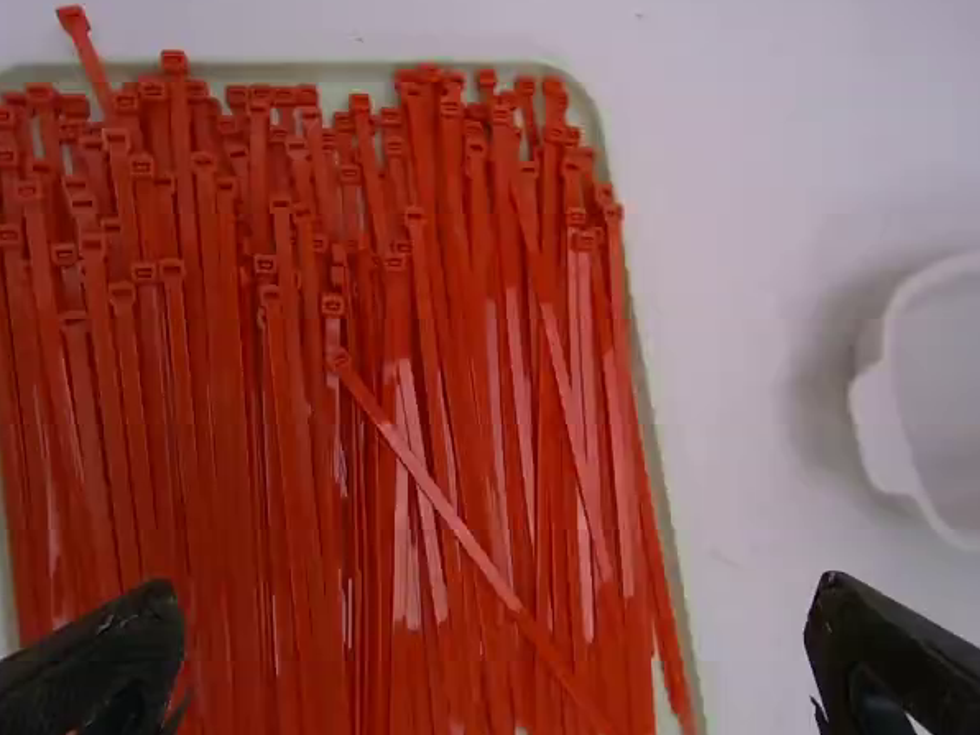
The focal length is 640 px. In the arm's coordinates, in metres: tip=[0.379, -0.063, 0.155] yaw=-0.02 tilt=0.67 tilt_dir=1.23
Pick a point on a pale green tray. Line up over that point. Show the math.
Pale green tray: pixel (574, 99)
Where the gripper would land: (393, 535)
Gap right in the image ≈ 0.082 m
Gap up in the image ≈ 0.205 m
Image right, in the arm's axes = (cos(yaw), sin(yaw)) = (cos(-0.02), sin(-0.02)) = (1.000, -0.020)
Image up, in the arm's axes = (-sin(yaw), cos(yaw)) = (0.020, 1.000)
Move = gap right × image right + gap up × image up = 0.082 × (1.000, -0.020) + 0.205 × (0.020, 1.000) = (0.086, 0.203) m
New position = tip + move = (0.379, -0.063) + (0.086, 0.203) = (0.465, 0.140) m
Distance to move = √(0.086² + 0.203²) = 0.220 m
Lined up to begin with (within 0.02 m)? 0.220 ≥ 0.02, so no
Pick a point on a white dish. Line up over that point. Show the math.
White dish: pixel (941, 405)
Where the gripper would land: (393, 535)
Gap right in the image ≈ 0.302 m
Gap up in the image ≈ 0.063 m
Image right, in the arm's axes = (cos(yaw), sin(yaw)) = (cos(-0.02), sin(-0.02)) = (1.000, -0.020)
Image up, in the arm's axes = (-sin(yaw), cos(yaw)) = (0.020, 1.000)
Move = gap right × image right + gap up × image up = 0.302 × (1.000, -0.020) + 0.063 × (0.020, 1.000) = (0.303, 0.057) m
New position = tip + move = (0.379, -0.063) + (0.303, 0.057) = (0.682, -0.006) m
Distance to move = √(0.303² + 0.057²) = 0.308 m
Lined up to begin with (within 0.02 m)? 0.308 ≥ 0.02, so no
